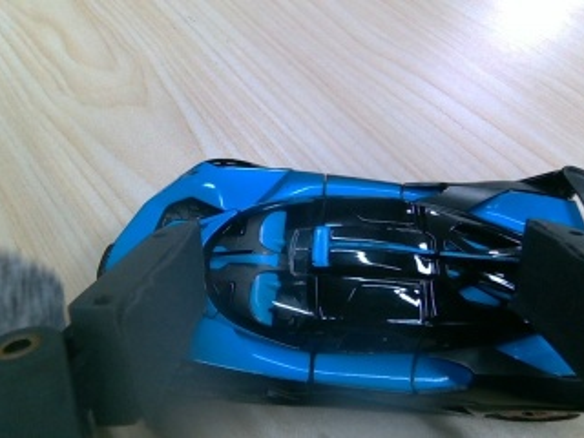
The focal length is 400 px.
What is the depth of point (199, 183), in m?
0.120
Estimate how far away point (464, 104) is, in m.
0.183
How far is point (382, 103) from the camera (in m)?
0.180
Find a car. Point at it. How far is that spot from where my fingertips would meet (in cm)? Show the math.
Where the fingertips would meet: pixel (355, 241), depth ≈ 11.2 cm
Car: pixel (360, 269), depth ≈ 9.7 cm
Ahead = object depth − fingertip depth = 9.7 − 11.2 = -1.5 cm
Right of the fingertips ≈ 0.0 cm
Down from the fingertips ≈ 0.6 cm
Total distance = √(ahead² + right² + down²) = √((-1.5)² + 0.0² + 0.6²) = 1.6 cm
